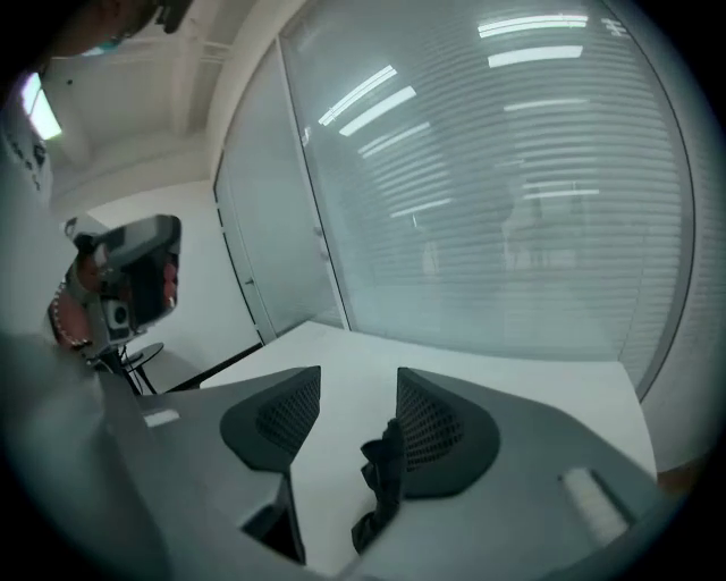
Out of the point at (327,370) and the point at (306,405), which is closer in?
The point at (306,405) sits closer.
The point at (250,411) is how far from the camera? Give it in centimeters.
It's roughly 4.5 cm from the lens.
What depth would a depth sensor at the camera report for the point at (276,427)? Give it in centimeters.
I'd estimate 5.5 cm.
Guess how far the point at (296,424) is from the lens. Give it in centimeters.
The point at (296,424) sits about 6.9 cm away.
